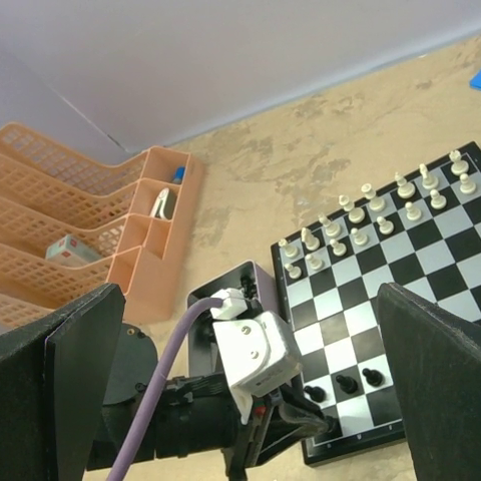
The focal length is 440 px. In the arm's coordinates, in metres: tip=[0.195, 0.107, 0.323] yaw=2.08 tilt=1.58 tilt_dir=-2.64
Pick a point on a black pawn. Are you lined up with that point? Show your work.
Black pawn: at (374, 376)
Going straight down, the gripper lands at: (469, 463)
Gap right in the picture ≈ -0.062 m
Gap up in the picture ≈ 0.086 m
Picture right, in the arm's axes = (cos(yaw), sin(yaw)) = (cos(2.08), sin(2.08)) = (-0.487, 0.873)
Picture up, in the arm's axes = (-sin(yaw), cos(yaw)) = (-0.873, -0.487)
Move = gap right · picture right + gap up · picture up = -0.062 · (-0.487, 0.873) + 0.086 · (-0.873, -0.487) = (-0.045, -0.096) m
Goal = tip + move = (0.195, 0.107) + (-0.045, -0.096) = (0.150, 0.011) m
Length of the move = √((-0.045)² + (-0.096)²) = 0.106 m
Lined up (within 0.02 m)? 0.106 ≥ 0.02, so no
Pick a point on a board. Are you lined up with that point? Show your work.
Board: at (468, 256)
Going straight down, the gripper lands at: (469, 463)
Gap right in the picture ≈ 0.054 m
Gap up in the picture ≈ 0.183 m
Picture right, in the arm's axes = (cos(yaw), sin(yaw)) = (cos(2.08), sin(2.08)) = (-0.487, 0.873)
Picture up, in the arm's axes = (-sin(yaw), cos(yaw)) = (-0.873, -0.487)
Move = gap right · picture right + gap up · picture up = 0.054 · (-0.487, 0.873) + 0.183 · (-0.873, -0.487) = (-0.186, -0.042) m
Goal = tip + move = (0.195, 0.107) + (-0.186, -0.042) = (0.009, 0.065) m
Length of the move = √((-0.186)² + (-0.042)²) = 0.191 m
Lined up (within 0.02 m)? 0.191 ≥ 0.02, so no
